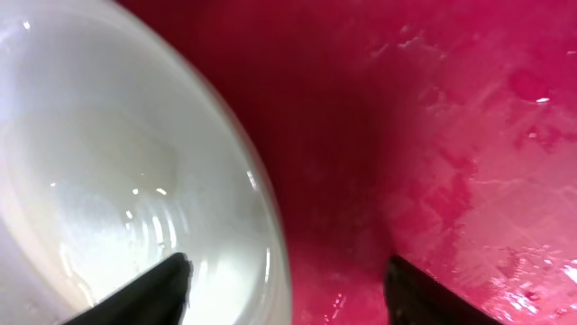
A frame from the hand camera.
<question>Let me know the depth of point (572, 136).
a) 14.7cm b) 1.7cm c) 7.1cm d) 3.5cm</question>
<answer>c</answer>
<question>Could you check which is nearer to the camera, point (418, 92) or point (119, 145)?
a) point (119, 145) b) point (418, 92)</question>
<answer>b</answer>
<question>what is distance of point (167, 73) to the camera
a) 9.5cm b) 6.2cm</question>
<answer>a</answer>
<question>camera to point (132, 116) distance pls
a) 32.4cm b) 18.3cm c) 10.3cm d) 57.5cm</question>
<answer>c</answer>
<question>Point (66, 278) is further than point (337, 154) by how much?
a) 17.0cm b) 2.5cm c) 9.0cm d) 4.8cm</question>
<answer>d</answer>
